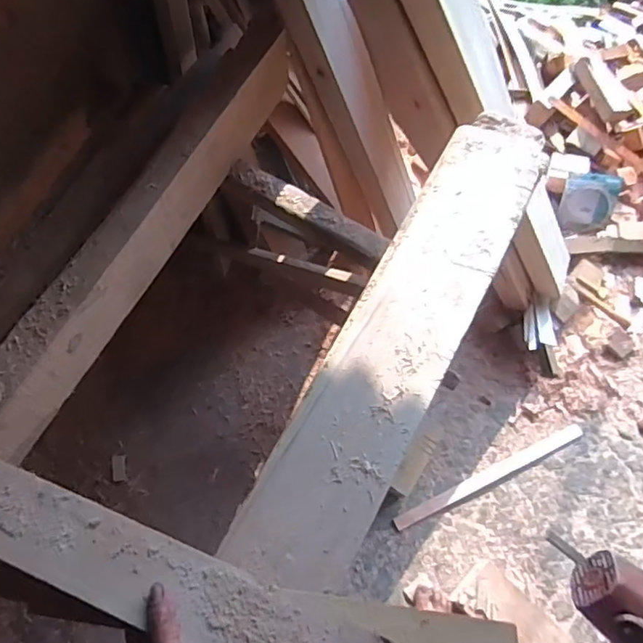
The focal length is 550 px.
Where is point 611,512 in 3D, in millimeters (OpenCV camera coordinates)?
(646, 440, 1348)

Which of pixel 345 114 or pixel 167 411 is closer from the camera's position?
pixel 345 114

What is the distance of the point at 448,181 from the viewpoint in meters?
0.816

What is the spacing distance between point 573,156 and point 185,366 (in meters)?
1.186

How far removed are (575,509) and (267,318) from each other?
852 millimetres

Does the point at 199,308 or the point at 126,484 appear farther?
the point at 199,308

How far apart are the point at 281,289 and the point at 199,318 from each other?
0.759ft

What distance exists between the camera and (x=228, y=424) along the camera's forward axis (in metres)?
1.326

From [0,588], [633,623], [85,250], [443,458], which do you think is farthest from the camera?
[443,458]

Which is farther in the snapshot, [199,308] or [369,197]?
[199,308]

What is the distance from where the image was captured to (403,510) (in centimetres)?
129.5

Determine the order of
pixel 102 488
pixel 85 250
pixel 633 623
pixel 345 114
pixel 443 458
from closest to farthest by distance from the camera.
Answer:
pixel 633 623 < pixel 85 250 < pixel 345 114 < pixel 102 488 < pixel 443 458

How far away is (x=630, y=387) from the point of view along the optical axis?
1461 millimetres

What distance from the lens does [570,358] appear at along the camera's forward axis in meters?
1.455

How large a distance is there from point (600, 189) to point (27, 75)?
4.665 ft

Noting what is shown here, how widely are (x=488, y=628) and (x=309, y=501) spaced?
0.713 ft

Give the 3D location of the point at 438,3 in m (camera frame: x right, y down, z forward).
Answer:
(0.156, -0.447, 0.818)

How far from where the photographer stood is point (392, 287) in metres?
0.754

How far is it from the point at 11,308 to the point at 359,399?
0.506 meters

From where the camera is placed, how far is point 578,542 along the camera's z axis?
4.324ft

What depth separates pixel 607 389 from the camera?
1454mm

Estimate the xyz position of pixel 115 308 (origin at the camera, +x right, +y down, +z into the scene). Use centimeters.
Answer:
(-31.1, -1.8, 77.6)

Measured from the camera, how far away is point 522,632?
1175mm
